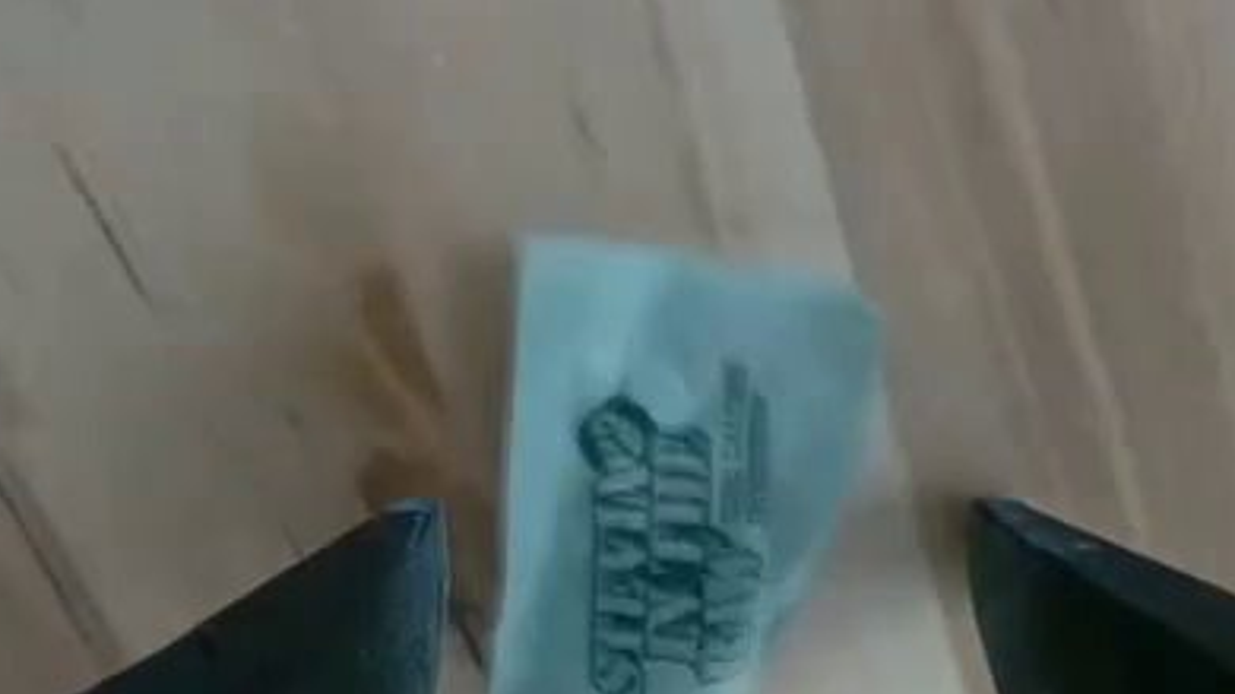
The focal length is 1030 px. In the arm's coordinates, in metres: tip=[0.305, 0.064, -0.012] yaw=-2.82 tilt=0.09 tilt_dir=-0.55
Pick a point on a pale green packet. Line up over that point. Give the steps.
Pale green packet: pixel (672, 514)
Where the gripper would land: (722, 535)
Gap right in the image: about -0.005 m
Gap up in the image: about 0.006 m
Image right, in the arm's axes = (cos(yaw), sin(yaw)) = (cos(-2.82), sin(-2.82)) = (-0.949, -0.316)
Image up, in the arm's axes = (-sin(yaw), cos(yaw)) = (0.316, -0.949)
Move = gap right * image right + gap up * image up = -0.005 * (-0.949, -0.316) + 0.006 * (0.316, -0.949) = (0.007, -0.004) m
New position = tip + move = (0.305, 0.064) + (0.007, -0.004) = (0.312, 0.060) m
Length of the move = sqrt(0.007^2 + (-0.004)^2) = 0.008 m
Lined up to begin with (within 0.02 m)? 0.008 < 0.02, so yes
